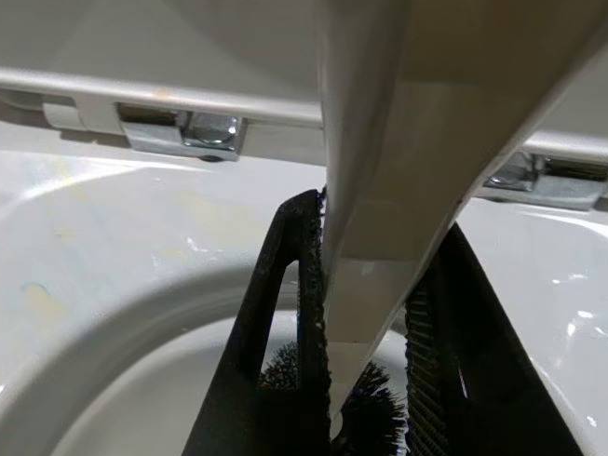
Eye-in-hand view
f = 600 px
The chrome seat hinges at x=184, y=130 lie at roughly 29.3 cm from the camera.
The spot at x=184, y=273 and the spot at x=258, y=422 differ in depth, and the closer of them is the spot at x=258, y=422.
In camera coordinates, the spot at x=41, y=248 has a depth of 28.9 cm.
The camera's distance to the spot at x=582, y=239 comes out to 27.4 cm.
For the spot at x=258, y=25 versus the spot at x=524, y=225, closer to the camera is the spot at x=258, y=25.
In the real scene, the chrome seat hinges at x=184, y=130 and the spot at x=258, y=25 are separated by 7.8 cm, point to point.
